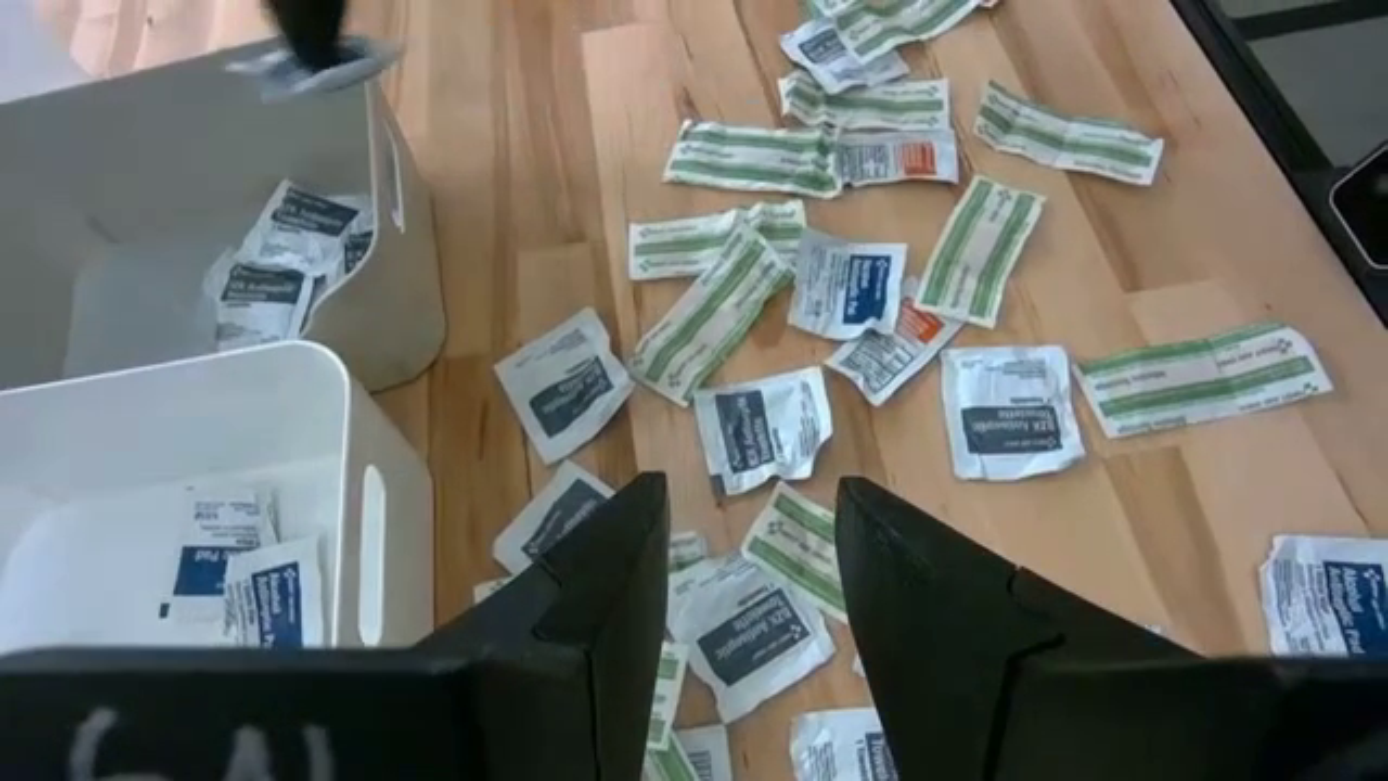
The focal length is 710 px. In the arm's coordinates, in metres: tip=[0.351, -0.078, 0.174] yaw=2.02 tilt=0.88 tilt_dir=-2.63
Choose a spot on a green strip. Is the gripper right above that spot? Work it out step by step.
Green strip: pixel (1230, 387)
Spot straight below the gripper: (764, 681)
Error right in the picture: about 0.192 m
Error up in the picture: about 0.106 m
Picture right, in the arm's axes = (cos(yaw), sin(yaw)) = (cos(2.02), sin(2.02)) = (-0.434, 0.901)
Picture up, in the arm's axes = (-sin(yaw), cos(yaw)) = (-0.901, -0.434)
Move = error right * picture right + error up * picture up = 0.192 * (-0.434, 0.901) + 0.106 * (-0.901, -0.434) = (-0.179, 0.127) m
New position = tip + move = (0.351, -0.078) + (-0.179, 0.127) = (0.172, 0.049) m
Length of the move = sqrt((-0.179)^2 + 0.127^2) = 0.219 m
Lined up (within 0.02 m)? 0.219 >= 0.02, so no
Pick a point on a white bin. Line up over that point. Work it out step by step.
White bin: pixel (252, 415)
Spot straight below the gripper: (764, 681)
Error right in the picture: about -0.186 m
Error up in the picture: about 0.086 m
Picture right, in the arm's axes = (cos(yaw), sin(yaw)) = (cos(2.02), sin(2.02)) = (-0.434, 0.901)
Picture up, in the arm's axes = (-sin(yaw), cos(yaw)) = (-0.901, -0.434)
Move = error right * picture right + error up * picture up = -0.186 * (-0.434, 0.901) + 0.086 * (-0.901, -0.434) = (0.003, -0.205) m
New position = tip + move = (0.351, -0.078) + (0.003, -0.205) = (0.354, -0.283) m
Length of the move = sqrt(0.003^2 + (-0.205)^2) = 0.205 m
Lined up already (within 0.02 m)? 0.205 >= 0.02, so no
